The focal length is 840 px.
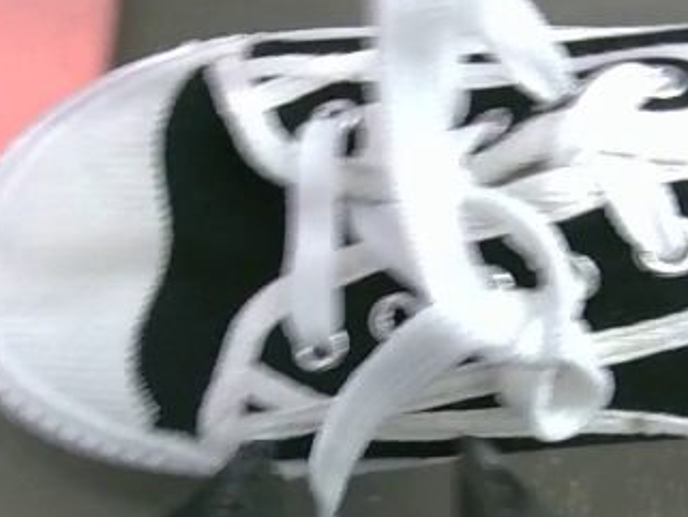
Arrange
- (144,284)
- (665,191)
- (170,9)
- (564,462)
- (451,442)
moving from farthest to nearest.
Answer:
1. (170,9)
2. (564,462)
3. (144,284)
4. (451,442)
5. (665,191)

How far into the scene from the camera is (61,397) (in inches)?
6.37

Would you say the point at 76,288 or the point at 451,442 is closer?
the point at 451,442

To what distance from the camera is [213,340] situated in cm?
15.7

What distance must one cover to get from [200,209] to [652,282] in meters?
0.087

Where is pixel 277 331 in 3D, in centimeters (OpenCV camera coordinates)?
(-1.2, 1.3, 14.8)

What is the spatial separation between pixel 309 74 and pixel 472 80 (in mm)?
32

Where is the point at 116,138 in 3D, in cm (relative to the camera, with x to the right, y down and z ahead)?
(-4.6, -2.4, 17.2)

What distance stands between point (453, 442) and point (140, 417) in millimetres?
60

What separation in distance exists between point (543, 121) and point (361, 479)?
9.9 centimetres

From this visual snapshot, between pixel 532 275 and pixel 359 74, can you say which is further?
pixel 359 74

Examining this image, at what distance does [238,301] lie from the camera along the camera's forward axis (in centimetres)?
15.6

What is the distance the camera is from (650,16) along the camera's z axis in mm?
209

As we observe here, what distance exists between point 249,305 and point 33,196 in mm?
53

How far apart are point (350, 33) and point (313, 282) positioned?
5.8cm

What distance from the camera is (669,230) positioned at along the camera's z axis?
11.5 centimetres

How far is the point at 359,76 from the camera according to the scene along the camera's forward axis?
16.3cm

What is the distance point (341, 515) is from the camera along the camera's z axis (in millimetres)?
188

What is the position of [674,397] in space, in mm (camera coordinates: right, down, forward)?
(51, 22, 128)

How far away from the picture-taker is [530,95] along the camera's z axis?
143 millimetres

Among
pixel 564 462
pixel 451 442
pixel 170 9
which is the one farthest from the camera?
pixel 170 9

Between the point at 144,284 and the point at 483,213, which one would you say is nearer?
the point at 483,213

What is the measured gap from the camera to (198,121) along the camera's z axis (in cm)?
17.1
